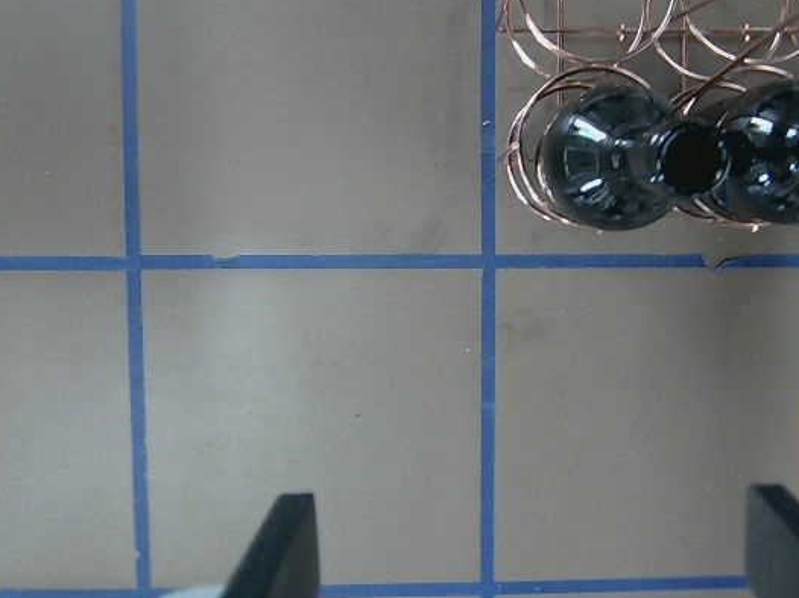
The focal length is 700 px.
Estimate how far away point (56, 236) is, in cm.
47.9
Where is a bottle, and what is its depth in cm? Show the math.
Location: (617, 161)
Opposite edges: (589, 91), (662, 214)
Apparent size = sqrt((662 - 589)**2 + (214 - 91)**2) = 143 px
Real size ~ 6.7 cm
Distance = focal length * real size / apparent size = 700 * 6.7 / 143 = 32.8 cm
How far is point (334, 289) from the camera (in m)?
0.490
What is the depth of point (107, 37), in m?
0.471
